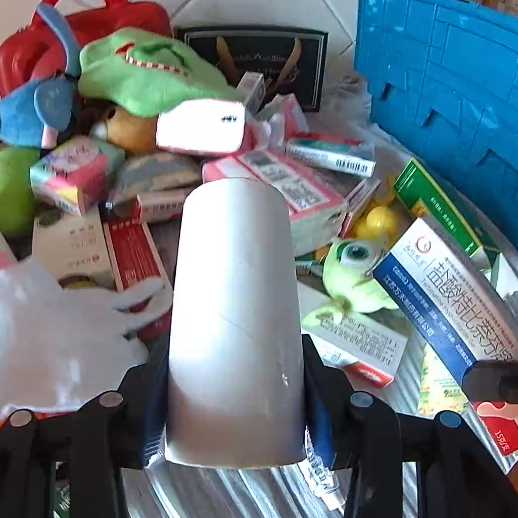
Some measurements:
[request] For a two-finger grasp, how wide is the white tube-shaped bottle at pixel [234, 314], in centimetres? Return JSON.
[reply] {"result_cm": 4.0}
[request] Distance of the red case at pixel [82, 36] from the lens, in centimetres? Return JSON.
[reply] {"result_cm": 31.1}
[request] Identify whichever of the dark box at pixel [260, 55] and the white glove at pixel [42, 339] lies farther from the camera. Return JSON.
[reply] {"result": "dark box"}
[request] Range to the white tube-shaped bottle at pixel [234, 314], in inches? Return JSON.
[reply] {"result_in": 3.4}
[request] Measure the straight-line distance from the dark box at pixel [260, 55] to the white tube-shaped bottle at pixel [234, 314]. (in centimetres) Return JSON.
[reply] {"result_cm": 52.8}
